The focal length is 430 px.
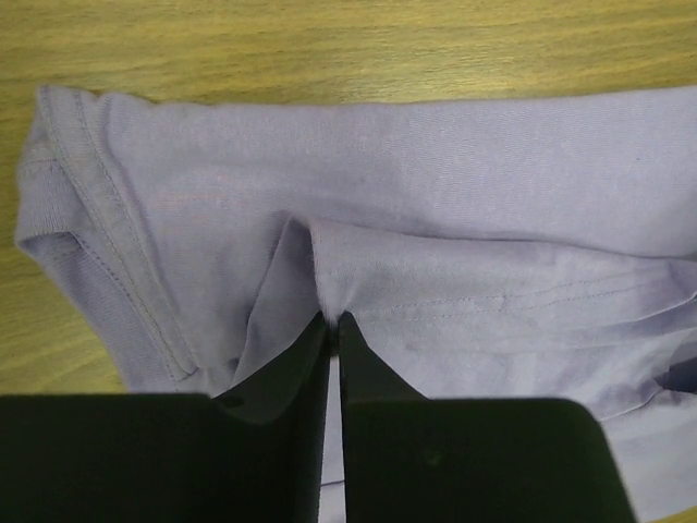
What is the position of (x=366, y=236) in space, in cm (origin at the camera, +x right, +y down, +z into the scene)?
(0.5, -1.0, 14.7)

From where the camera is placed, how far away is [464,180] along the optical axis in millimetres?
156

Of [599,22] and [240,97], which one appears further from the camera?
[599,22]

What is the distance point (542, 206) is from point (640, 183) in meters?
0.05

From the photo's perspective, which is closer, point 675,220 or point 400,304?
point 400,304

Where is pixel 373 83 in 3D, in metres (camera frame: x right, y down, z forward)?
(0.007, -0.062, 0.143)

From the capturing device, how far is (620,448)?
0.719 ft

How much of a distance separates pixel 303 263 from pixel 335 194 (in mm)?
26

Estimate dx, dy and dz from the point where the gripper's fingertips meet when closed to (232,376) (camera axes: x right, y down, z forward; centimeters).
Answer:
(-3.7, 2.1, 0.6)

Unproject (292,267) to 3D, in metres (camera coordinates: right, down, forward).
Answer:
(-0.020, 0.000, 0.148)

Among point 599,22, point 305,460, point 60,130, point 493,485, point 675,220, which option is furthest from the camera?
point 675,220

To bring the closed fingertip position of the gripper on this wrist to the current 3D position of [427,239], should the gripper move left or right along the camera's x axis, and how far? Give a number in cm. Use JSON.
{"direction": "right", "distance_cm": 3.4}

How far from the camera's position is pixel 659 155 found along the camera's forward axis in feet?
0.58

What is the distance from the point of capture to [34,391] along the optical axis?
0.15m

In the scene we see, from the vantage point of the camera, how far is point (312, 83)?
0.453 feet

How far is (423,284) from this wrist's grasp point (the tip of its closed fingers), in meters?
0.04

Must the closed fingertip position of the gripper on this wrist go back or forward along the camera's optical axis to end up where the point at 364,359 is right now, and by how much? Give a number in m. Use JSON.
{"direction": "back", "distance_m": 0.050}

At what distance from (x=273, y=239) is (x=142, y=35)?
7.1cm

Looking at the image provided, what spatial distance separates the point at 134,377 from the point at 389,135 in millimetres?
123

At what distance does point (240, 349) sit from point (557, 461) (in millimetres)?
135

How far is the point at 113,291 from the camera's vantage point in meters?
0.14

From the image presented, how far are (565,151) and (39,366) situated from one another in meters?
0.21

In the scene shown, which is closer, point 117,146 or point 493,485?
point 493,485

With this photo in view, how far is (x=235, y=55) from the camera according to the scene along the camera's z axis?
0.13 meters

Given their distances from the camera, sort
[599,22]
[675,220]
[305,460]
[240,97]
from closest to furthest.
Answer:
[305,460]
[240,97]
[599,22]
[675,220]

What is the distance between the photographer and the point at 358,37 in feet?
0.45

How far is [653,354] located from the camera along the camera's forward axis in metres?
0.20
